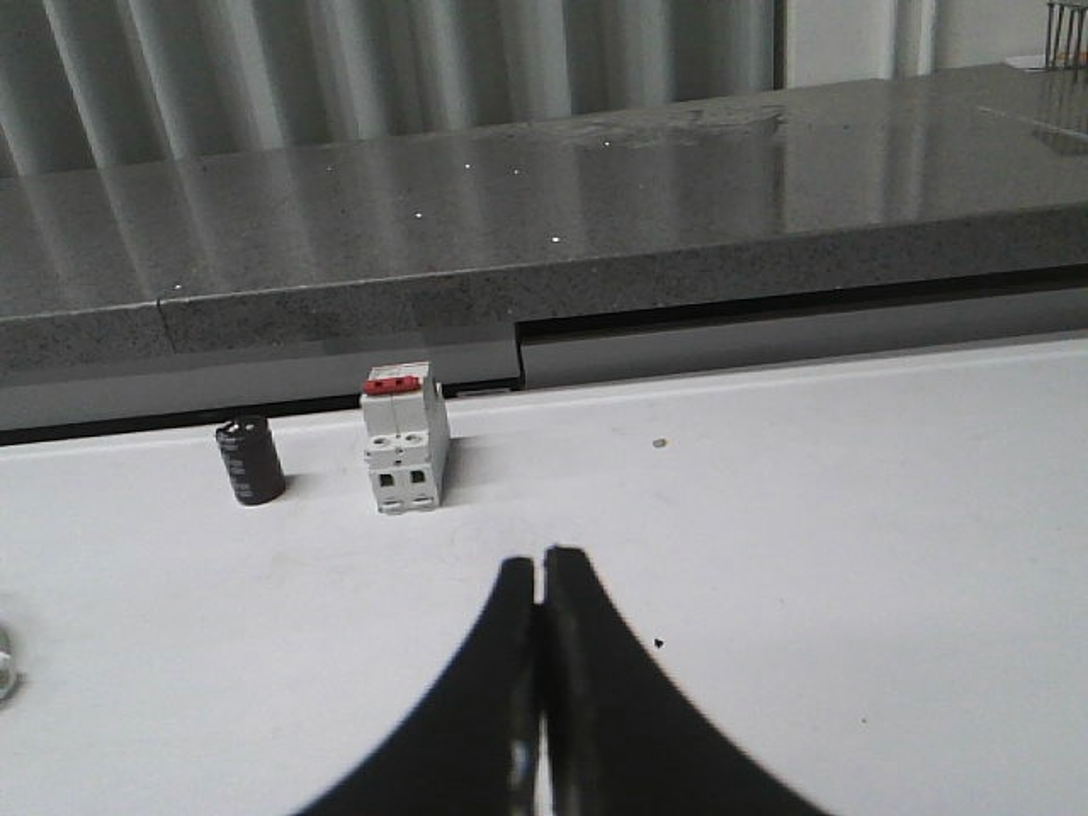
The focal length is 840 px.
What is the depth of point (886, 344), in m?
0.58
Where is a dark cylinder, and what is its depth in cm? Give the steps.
Location: (247, 446)
Edges: (238, 419), (265, 501)
Size in pixels = √((265 - 238)² + (501 - 419)²) = 86 px
Physical size ≈ 5.1 cm
Depth = focal length · physical size / size in pixels = 840 · 5.1 / 86 = 49.8 cm
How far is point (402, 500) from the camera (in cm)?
46.9
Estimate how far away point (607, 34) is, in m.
0.99
